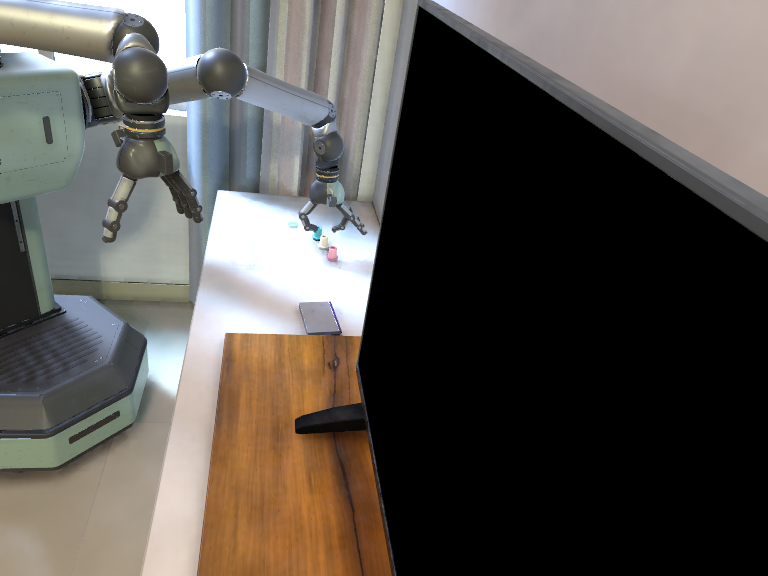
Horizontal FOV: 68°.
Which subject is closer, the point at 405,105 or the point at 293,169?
the point at 405,105

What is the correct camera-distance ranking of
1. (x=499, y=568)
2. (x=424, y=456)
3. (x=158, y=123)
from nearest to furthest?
(x=499, y=568)
(x=424, y=456)
(x=158, y=123)

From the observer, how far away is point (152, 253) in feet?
6.796

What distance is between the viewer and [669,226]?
0.893ft

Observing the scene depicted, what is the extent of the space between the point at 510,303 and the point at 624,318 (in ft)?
0.460

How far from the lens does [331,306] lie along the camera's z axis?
1.337 metres

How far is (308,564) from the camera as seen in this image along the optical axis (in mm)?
790

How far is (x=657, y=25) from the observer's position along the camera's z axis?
1.794ft

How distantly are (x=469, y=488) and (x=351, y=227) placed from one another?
1.287m

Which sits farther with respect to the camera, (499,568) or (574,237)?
(499,568)

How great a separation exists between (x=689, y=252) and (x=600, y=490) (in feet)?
0.466

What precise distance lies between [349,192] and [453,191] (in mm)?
1348

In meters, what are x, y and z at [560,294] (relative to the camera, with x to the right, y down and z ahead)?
(0.114, 0.004, 0.367)

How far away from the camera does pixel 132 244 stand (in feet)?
6.693

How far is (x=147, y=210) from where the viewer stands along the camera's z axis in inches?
77.93

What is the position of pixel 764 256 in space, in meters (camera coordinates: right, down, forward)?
(0.147, -0.012, 0.220)

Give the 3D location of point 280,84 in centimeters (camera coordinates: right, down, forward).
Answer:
(-23.0, -45.2, 126.6)

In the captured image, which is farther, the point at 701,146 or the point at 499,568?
the point at 701,146

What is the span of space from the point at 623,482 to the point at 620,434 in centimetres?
2.4

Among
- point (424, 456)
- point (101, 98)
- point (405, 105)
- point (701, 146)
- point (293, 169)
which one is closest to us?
point (701, 146)

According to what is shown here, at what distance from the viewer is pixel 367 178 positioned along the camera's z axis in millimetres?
1864

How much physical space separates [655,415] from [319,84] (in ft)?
5.448

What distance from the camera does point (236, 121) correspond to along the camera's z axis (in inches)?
70.40
